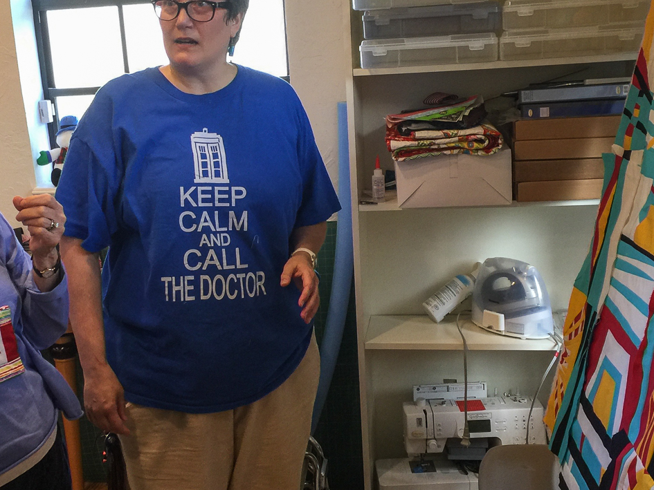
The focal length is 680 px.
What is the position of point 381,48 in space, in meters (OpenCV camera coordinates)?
(0.15, -0.56, 1.92)

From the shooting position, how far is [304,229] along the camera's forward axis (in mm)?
1562

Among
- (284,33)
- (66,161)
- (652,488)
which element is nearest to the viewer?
(652,488)

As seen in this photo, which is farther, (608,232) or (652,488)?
(608,232)

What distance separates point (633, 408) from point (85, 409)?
1.05 metres

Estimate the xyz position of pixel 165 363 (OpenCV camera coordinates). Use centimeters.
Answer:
(-33, 24, 136)

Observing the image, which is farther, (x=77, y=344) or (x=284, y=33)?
(x=284, y=33)

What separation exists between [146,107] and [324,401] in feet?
4.09

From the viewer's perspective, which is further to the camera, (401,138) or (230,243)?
(401,138)

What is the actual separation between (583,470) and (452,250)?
1.12 meters

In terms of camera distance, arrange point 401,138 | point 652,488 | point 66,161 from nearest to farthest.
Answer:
point 652,488 < point 66,161 < point 401,138

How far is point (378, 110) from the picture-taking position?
226 centimetres

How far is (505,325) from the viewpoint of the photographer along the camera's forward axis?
7.02 feet

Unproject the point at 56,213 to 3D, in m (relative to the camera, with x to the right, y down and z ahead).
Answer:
(-0.53, -0.06, 1.30)

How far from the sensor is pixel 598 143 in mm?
1877

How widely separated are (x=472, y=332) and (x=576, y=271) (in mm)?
432

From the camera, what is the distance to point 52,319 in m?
1.34

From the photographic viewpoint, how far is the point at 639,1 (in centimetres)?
183

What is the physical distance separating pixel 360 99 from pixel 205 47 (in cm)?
94

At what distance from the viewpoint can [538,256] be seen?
2.32 meters

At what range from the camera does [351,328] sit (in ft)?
7.61

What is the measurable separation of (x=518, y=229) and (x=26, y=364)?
1.62 metres

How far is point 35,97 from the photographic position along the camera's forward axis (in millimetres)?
2502
